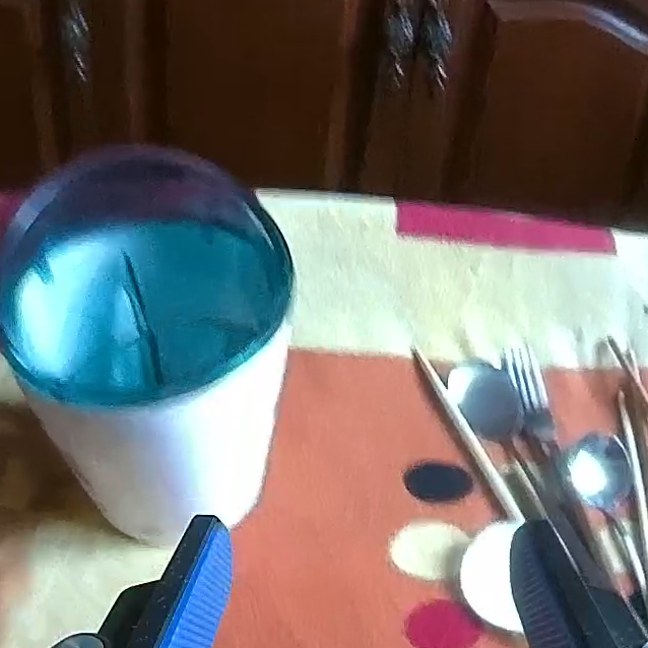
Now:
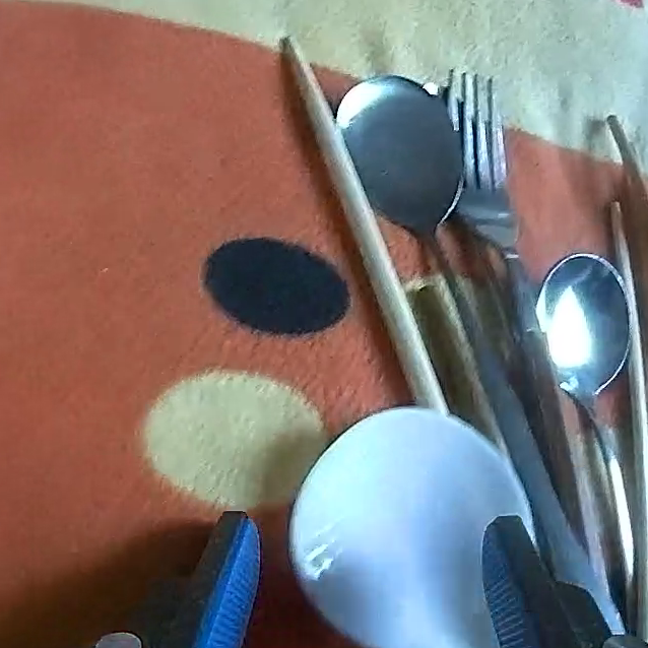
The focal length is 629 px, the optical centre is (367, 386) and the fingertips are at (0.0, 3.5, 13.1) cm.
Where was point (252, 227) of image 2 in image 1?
[419, 455]
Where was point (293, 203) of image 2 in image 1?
[436, 440]
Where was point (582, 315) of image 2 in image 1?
[596, 465]
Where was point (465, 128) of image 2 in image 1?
[519, 378]
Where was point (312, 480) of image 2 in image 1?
[464, 561]
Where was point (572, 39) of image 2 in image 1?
[575, 295]
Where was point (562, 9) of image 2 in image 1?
[565, 278]
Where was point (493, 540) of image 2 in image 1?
[528, 546]
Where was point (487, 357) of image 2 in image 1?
[547, 499]
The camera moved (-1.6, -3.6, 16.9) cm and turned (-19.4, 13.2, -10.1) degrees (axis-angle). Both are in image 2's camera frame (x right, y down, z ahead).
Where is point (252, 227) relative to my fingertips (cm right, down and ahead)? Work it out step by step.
Match in image 1: (419, 455)
Lens distortion: too large to triangulate
Estimated depth ≈ 15.7 cm
Right of the camera ≈ -3.0 cm
Down from the camera ≈ -4.1 cm
Offset = (right, down, depth) − fingertips = (-3.0, -4.1, 15.7) − (0.0, 3.5, 13.1) = (-3.0, -7.6, 2.6) cm
Between the fingers? no
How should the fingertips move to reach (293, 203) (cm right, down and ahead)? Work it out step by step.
Match in image 1: (436, 440)
Lens distortion: too large to triangulate
Estimated depth ≈ 16.5 cm
Right of the camera ≈ -2.0 cm
Down from the camera ≈ -5.0 cm
Offset = (right, down, depth) − fingertips = (-2.0, -5.0, 16.5) − (0.0, 3.5, 13.1) = (-2.0, -8.5, 3.4) cm
Between the fingers? no
